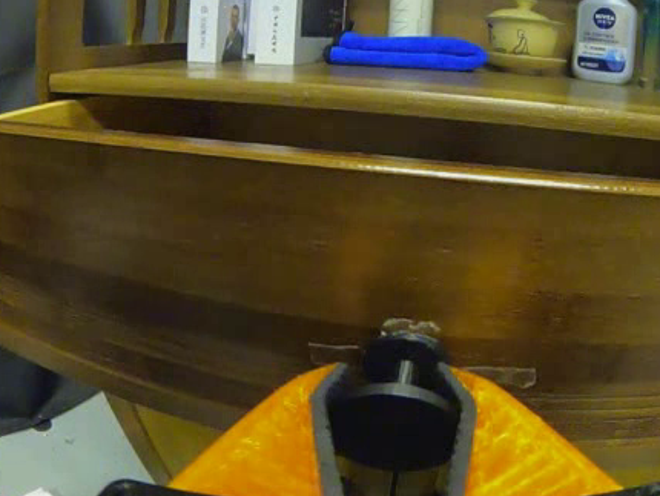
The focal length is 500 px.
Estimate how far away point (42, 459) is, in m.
0.633
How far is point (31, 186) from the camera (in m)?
0.150
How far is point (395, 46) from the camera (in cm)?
41.9
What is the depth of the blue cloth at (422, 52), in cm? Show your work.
True size ≈ 13.2 cm
Opposite edges: (332, 48), (485, 55)
Size in the image = √((485 − 332)² + (55 − 48)²) = 153 px
Distance from the camera = focal length × true size / size in the image = 500 × 13.2 / 153 = 43.1 cm
